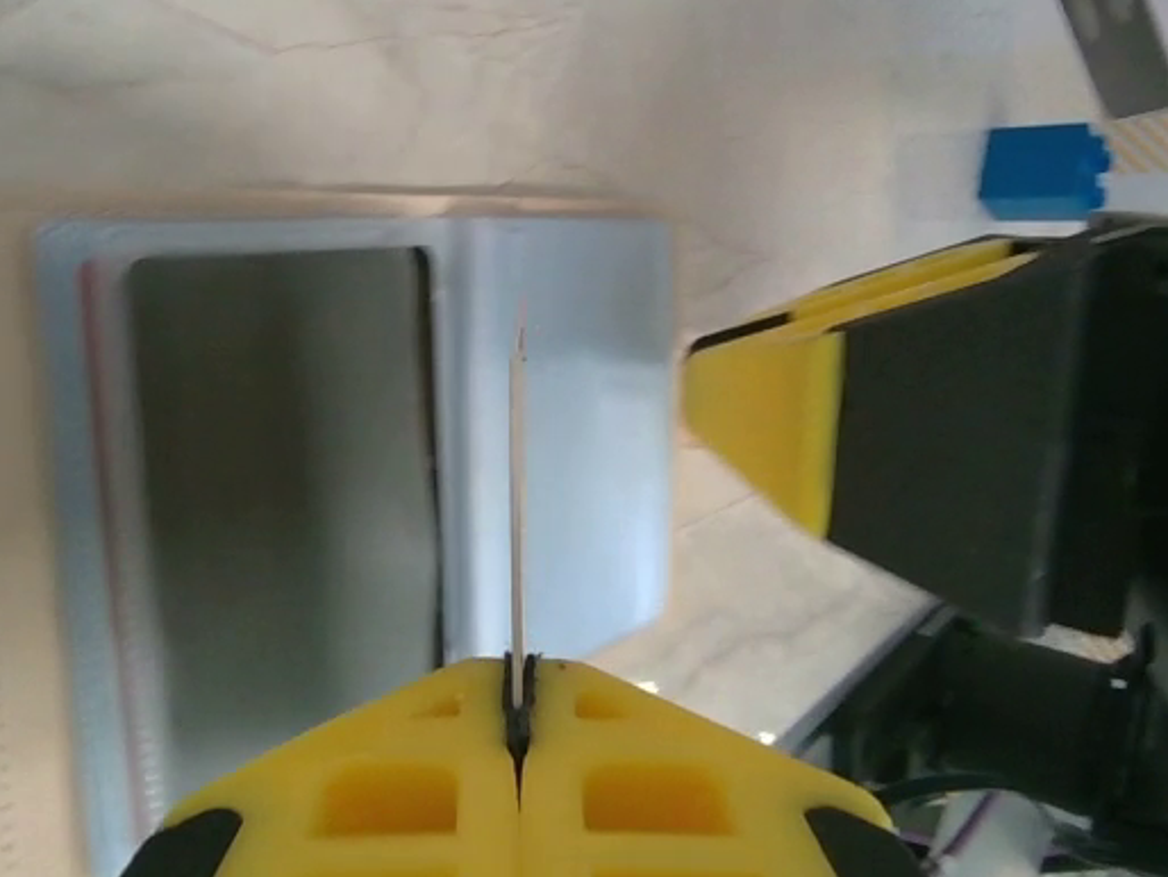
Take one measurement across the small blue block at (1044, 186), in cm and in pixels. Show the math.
Real size ≈ 3.9 cm
Edges: (1044, 126), (1044, 219)
Size in the image = 219 - 126 = 93 px
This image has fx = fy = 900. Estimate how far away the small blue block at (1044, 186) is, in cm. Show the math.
Depth = focal length * real size / size in the image = 900 * 3.9 / 93 = 37.7 cm
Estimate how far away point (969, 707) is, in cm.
36.0
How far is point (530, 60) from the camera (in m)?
0.179
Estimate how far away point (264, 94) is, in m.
0.138
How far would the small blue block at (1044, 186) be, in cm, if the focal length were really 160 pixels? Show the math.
Depth = focal length * real size / size in the image = 160 * 3.9 / 93 = 6.7 cm
